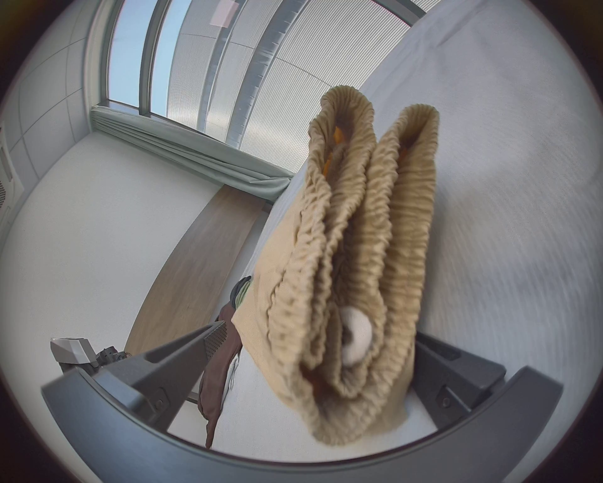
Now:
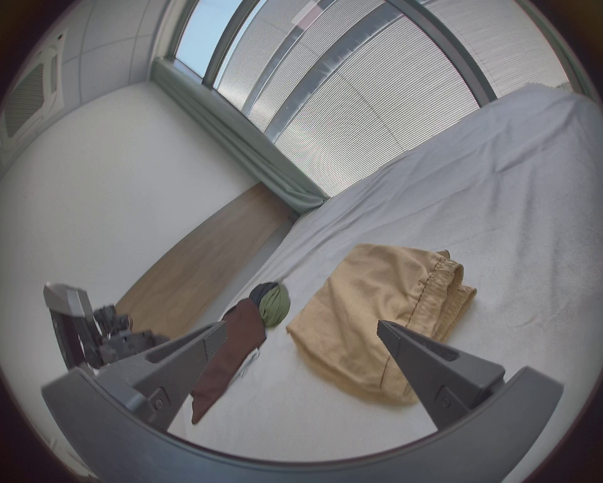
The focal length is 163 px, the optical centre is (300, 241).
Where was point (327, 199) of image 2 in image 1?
[292, 176]
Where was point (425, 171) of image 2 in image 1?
[366, 96]
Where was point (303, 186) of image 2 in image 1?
[264, 172]
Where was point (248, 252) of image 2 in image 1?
[231, 257]
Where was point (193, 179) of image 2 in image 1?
[158, 206]
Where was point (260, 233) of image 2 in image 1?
[238, 234]
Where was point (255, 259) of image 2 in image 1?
[240, 261]
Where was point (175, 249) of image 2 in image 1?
[159, 278]
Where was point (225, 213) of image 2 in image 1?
[197, 227]
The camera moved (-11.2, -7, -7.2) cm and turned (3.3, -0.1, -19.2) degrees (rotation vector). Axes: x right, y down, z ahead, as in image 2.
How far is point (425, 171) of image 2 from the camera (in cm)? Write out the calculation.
Same point in image 1: (366, 96)
Lens distortion: too large to triangulate
Depth by eye ≈ 43.6 cm
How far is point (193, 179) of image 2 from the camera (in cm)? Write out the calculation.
Same point in image 1: (158, 206)
Lens distortion: too large to triangulate
Depth by eye ≈ 105.0 cm
